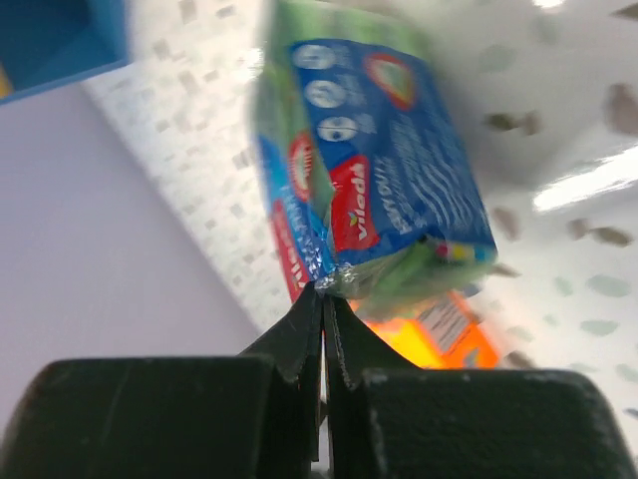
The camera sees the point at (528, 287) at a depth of 21 cm.
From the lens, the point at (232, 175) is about 41 cm away.
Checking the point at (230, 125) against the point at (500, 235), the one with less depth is the point at (500, 235).
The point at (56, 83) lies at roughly 41 cm from the camera.
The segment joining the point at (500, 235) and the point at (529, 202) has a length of 3 cm.
